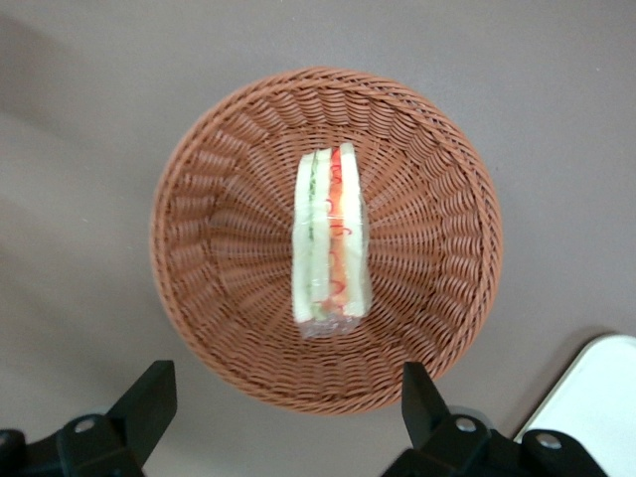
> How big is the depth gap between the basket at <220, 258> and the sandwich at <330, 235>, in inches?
3.8
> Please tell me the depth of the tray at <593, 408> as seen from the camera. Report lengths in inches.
14.8
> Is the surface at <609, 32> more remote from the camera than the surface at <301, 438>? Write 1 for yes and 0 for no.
0
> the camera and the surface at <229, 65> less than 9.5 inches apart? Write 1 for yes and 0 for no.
0
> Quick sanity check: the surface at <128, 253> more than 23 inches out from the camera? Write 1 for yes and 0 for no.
0
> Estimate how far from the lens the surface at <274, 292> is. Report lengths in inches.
14.6
